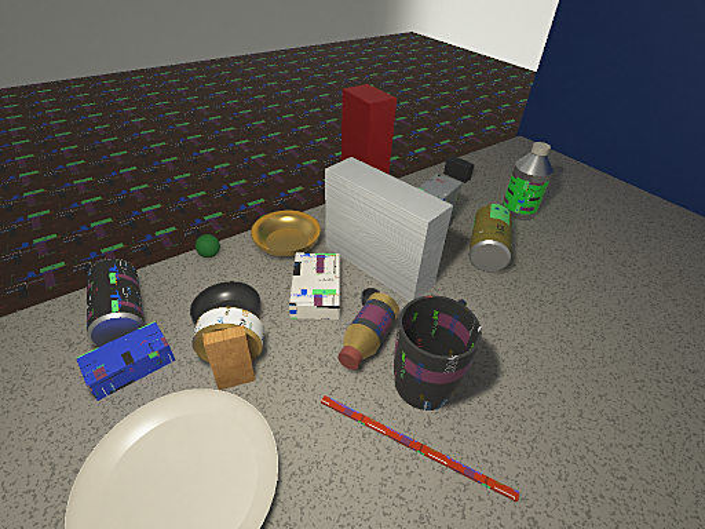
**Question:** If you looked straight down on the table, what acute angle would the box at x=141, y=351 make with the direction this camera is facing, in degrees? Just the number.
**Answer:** 49

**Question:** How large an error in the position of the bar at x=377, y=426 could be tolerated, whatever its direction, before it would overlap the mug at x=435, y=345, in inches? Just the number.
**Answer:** 1.6

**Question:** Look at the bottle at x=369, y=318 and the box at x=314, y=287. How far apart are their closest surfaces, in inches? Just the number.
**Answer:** 1.2

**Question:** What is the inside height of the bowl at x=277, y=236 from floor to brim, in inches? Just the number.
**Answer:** 1.0

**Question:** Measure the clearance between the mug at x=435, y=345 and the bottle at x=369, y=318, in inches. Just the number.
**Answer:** 1.1

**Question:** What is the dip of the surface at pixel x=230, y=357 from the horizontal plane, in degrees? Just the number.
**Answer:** 90

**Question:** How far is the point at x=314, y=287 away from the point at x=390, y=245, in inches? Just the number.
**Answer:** 5.1

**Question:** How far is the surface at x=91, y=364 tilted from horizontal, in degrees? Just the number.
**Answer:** 0

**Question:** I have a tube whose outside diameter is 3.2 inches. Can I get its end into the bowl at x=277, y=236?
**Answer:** yep

